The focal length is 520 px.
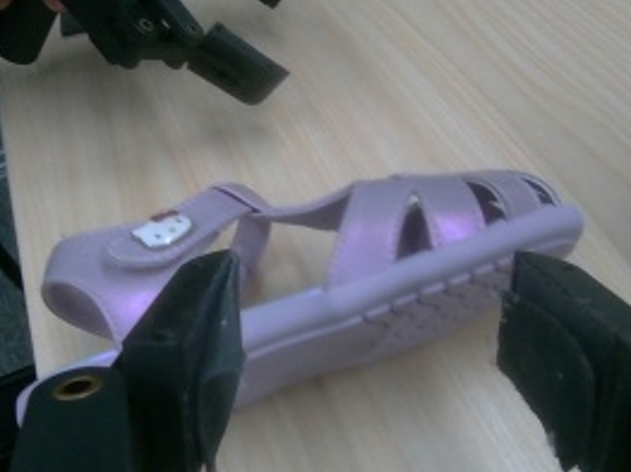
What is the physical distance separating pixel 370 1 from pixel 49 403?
0.302 meters

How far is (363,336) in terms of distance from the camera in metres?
0.143

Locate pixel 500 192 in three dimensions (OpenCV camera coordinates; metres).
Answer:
(0.050, -0.012, 0.141)

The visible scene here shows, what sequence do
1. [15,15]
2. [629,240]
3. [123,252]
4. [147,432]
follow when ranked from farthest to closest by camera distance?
[15,15]
[629,240]
[123,252]
[147,432]

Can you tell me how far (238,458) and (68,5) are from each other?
18.8 cm

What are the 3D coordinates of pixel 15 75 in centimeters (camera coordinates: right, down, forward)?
(-16.4, -8.8, 29.0)

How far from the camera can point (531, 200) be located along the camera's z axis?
0.142 metres

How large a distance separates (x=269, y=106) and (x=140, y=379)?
0.215 meters

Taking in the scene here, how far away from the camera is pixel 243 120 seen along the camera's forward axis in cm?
26.1

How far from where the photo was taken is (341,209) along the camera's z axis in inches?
6.27

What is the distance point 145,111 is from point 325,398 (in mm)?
174

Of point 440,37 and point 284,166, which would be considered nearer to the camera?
point 284,166

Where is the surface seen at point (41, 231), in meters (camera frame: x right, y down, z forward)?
(-0.119, -0.002, 0.230)

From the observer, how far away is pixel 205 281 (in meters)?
0.086

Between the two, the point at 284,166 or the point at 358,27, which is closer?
the point at 284,166

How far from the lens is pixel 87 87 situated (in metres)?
0.282

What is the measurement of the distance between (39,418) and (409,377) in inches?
5.61

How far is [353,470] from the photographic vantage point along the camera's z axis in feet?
0.550

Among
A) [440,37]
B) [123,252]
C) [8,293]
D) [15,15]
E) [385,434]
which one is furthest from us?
[8,293]

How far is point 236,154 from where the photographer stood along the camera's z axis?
249 mm

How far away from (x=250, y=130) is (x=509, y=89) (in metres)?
0.132

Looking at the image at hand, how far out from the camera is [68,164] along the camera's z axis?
0.251m

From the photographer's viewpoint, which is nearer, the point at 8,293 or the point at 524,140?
the point at 524,140
